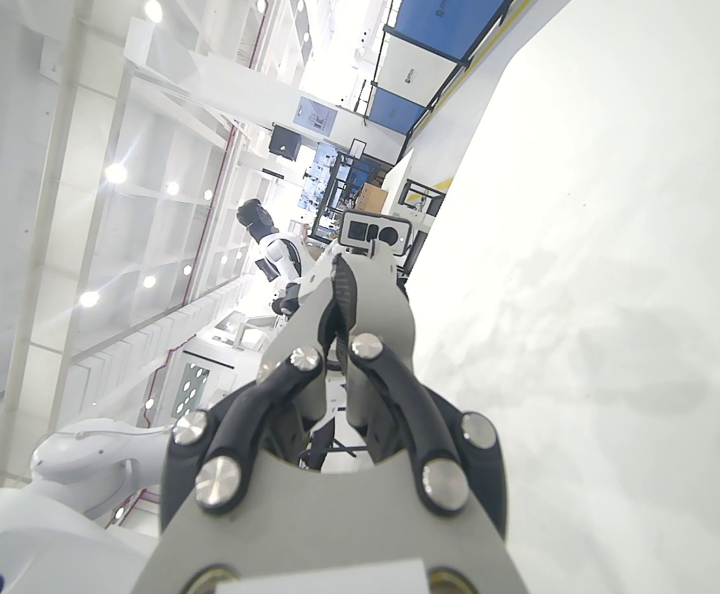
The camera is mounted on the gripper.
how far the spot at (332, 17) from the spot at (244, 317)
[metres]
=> 5.178 metres
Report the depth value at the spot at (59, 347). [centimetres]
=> 276.2 centimetres
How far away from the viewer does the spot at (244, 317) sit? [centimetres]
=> 546.6 centimetres
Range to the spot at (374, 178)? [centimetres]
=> 403.3 centimetres
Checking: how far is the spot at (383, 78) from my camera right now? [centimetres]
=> 398.2 centimetres
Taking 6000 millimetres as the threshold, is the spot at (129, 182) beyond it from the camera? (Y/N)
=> N
